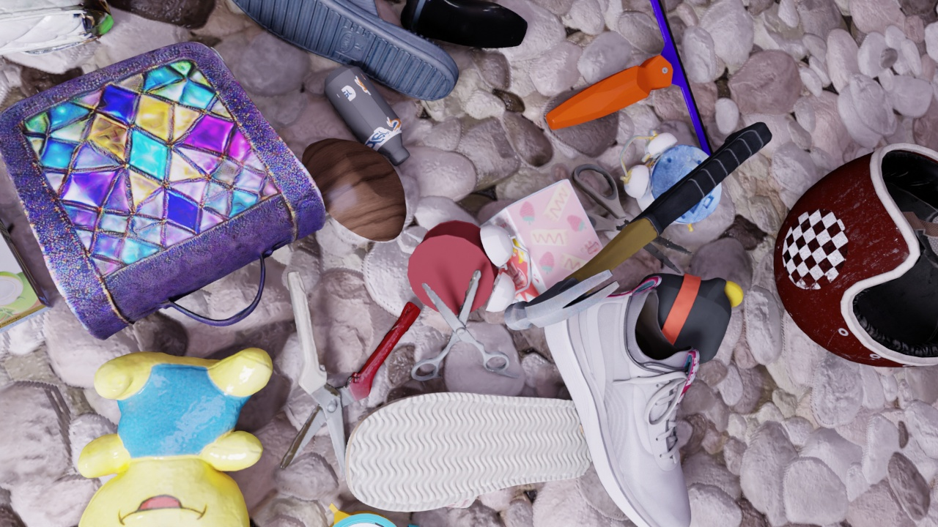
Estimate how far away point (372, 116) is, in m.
0.656
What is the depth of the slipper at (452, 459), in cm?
64.9
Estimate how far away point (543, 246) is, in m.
0.644
